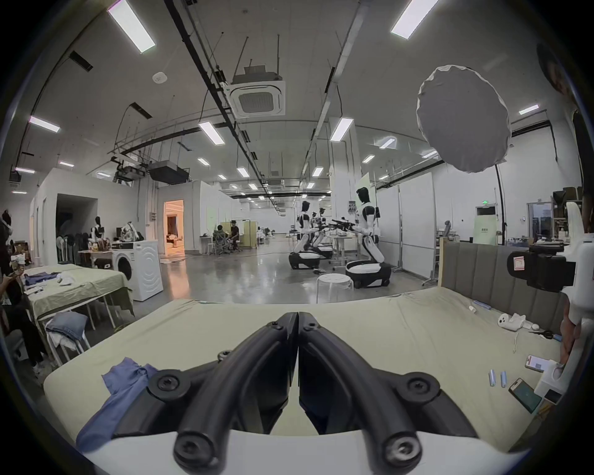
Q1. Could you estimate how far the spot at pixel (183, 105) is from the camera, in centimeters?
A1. 331.1 cm

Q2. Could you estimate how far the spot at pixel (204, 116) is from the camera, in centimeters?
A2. 391.8 cm

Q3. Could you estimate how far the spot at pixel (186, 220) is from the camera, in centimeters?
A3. 645.6 cm

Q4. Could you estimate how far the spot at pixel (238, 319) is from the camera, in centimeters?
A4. 83.0 cm

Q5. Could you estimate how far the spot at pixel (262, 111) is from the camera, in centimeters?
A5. 285.5 cm

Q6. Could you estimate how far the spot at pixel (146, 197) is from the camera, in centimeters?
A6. 541.9 cm

